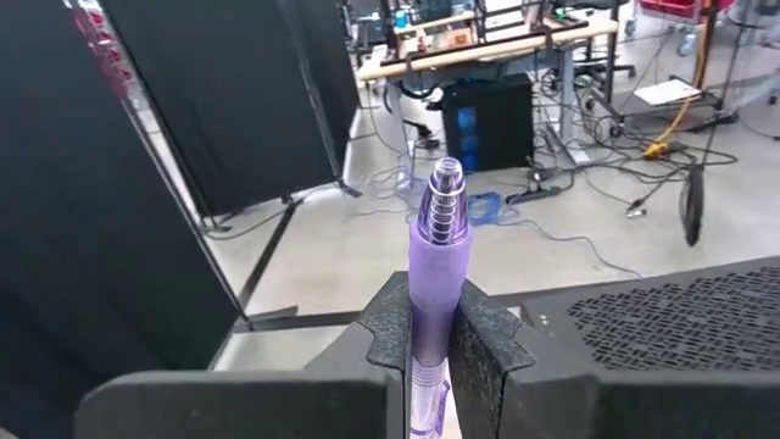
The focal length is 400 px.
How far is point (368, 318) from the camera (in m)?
0.08
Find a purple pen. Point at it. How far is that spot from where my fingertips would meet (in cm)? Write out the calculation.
Where the fingertips would meet: at (429, 292), depth ≈ 11.0 cm
Purple pen: at (440, 239), depth ≈ 7.8 cm
Ahead = object depth − fingertip depth = 7.8 − 11.0 = -3.2 cm
Right of the fingertips ≈ -0.1 cm
Down from the fingertips ≈ -1.6 cm
Straight-line distance = √(ahead² + right² + down²) = √((-3.2)² + (-0.1)² + (-1.6)²) = 3.6 cm
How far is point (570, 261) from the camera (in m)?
1.59
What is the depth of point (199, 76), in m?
2.20
